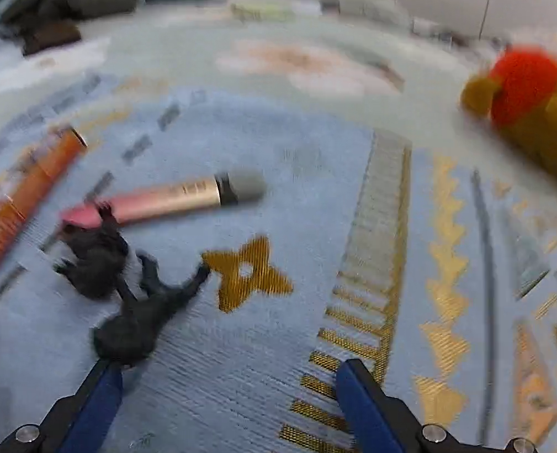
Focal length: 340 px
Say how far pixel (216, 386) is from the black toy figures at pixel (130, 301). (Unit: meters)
About 0.046 meters, straight-line.

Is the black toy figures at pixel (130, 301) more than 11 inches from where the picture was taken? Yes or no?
no

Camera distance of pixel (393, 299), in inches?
Its depth is about 5.7 inches.

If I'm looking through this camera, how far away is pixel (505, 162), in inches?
Pixel (505, 162) sits about 11.0 inches away.

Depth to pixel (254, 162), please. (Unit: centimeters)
About 20.4 centimeters from the camera.

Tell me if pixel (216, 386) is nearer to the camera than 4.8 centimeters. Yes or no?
no

